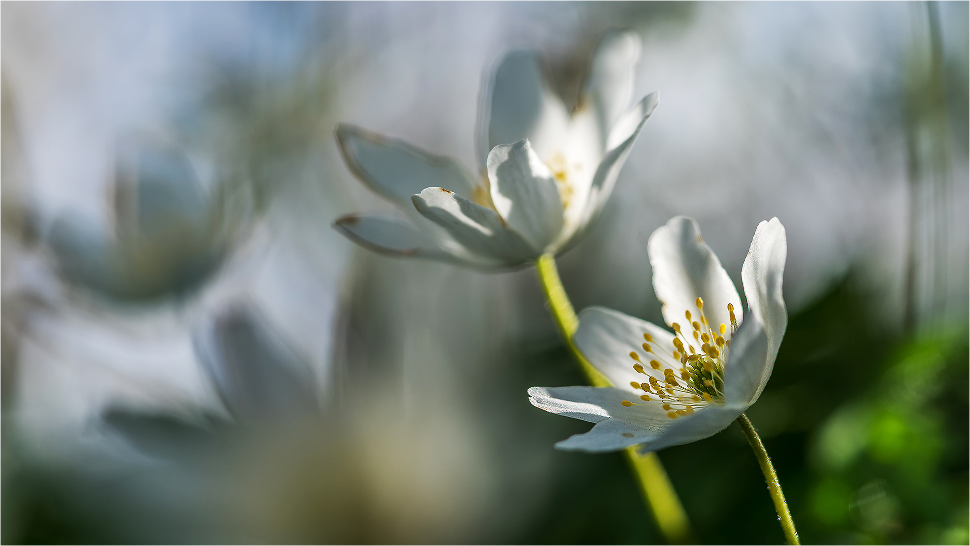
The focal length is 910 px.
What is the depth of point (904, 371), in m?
0.111
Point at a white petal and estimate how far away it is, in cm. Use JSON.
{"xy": [767, 285], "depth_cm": 7.5}
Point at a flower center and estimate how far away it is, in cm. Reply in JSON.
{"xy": [686, 365], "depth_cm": 8.6}
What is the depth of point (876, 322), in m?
0.126
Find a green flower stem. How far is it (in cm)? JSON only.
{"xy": [638, 461], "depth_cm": 9.9}
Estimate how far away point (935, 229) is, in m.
0.117
